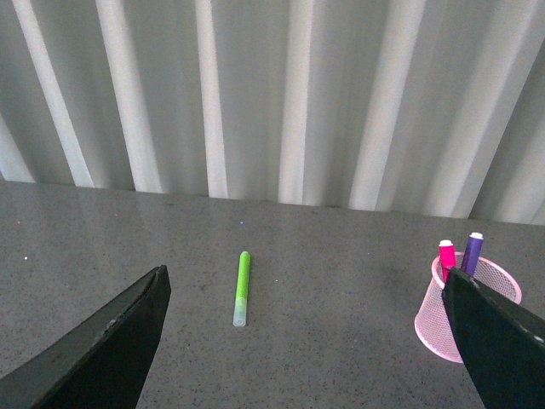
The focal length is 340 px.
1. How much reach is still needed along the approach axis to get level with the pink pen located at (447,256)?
20.6 cm.
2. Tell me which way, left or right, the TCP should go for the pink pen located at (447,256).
Right.
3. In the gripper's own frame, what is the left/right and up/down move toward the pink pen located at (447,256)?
Right: 17.6 cm, down: 15.1 cm.
